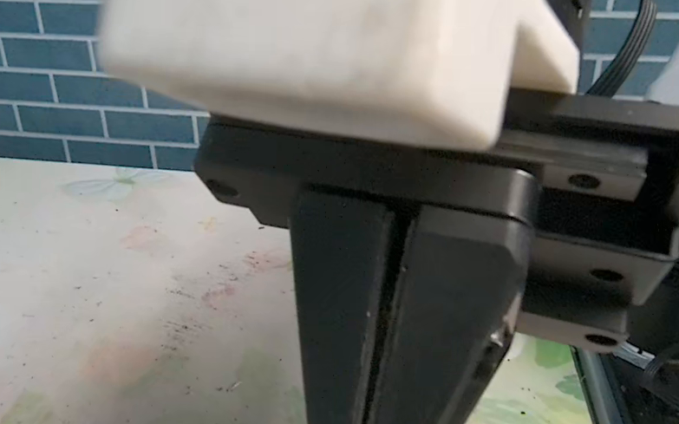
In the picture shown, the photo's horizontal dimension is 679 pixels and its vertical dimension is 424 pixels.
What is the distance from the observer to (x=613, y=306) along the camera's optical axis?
0.122 metres

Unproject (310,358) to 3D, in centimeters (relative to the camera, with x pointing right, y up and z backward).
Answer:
(-0.5, -2.4, -10.2)

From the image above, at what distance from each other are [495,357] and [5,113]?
0.823 meters

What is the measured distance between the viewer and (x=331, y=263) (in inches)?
4.03

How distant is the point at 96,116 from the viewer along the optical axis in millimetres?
745

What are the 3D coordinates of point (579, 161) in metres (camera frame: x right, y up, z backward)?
(0.040, 0.008, -0.097)

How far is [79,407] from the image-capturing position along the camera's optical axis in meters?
0.360

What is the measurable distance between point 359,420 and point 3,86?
806 mm

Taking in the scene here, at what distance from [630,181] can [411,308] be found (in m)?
0.041

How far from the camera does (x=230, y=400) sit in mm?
365

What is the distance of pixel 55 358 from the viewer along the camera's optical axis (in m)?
0.398

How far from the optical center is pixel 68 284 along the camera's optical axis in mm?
474

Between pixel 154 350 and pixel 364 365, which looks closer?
pixel 364 365

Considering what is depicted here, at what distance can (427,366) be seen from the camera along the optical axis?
0.097m

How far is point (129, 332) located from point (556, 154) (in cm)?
38.5

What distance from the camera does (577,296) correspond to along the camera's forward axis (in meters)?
0.124

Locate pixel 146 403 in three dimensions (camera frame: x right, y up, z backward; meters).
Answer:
(-0.119, -0.111, -0.362)

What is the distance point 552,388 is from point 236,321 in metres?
0.223

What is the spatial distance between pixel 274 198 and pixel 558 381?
0.328m
